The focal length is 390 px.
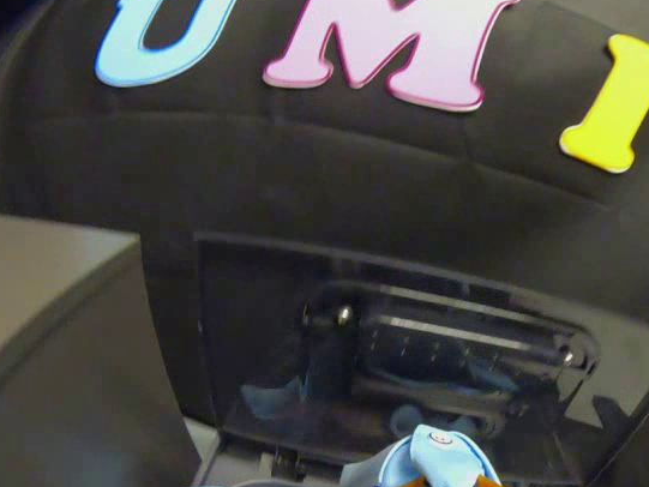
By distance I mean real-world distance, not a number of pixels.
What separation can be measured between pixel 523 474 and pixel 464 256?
1.515 ft

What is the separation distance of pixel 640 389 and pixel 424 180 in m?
0.490

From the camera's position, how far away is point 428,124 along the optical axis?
58.2cm

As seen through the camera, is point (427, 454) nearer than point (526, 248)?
Yes

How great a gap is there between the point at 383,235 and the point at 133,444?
1.750 feet

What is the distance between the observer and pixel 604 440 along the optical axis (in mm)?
214

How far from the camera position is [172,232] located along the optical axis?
0.735 m

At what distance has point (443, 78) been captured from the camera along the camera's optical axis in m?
0.545

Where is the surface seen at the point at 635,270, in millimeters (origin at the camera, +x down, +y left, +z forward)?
(32, -580, 579)

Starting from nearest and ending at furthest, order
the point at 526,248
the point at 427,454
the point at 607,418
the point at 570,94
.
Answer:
the point at 427,454 < the point at 607,418 < the point at 570,94 < the point at 526,248

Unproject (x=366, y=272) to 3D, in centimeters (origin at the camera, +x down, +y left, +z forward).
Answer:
(1.9, -2.4, 22.1)

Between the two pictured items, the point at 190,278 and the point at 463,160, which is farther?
the point at 190,278

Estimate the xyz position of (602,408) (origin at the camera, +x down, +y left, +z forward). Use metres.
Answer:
(0.133, -0.196, 0.206)

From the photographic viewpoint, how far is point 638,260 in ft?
1.874

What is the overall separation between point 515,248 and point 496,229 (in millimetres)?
55

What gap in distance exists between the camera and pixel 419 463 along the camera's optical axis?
12.2cm

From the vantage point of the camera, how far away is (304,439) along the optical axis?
11.02 inches

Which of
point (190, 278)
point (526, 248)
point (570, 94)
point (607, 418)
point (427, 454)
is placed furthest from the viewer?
point (190, 278)

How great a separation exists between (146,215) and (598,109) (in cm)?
82.4

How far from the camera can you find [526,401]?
0.723 ft

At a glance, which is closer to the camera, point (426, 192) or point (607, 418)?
point (607, 418)

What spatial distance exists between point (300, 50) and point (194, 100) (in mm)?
199

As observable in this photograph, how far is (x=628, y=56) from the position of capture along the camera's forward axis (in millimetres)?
439
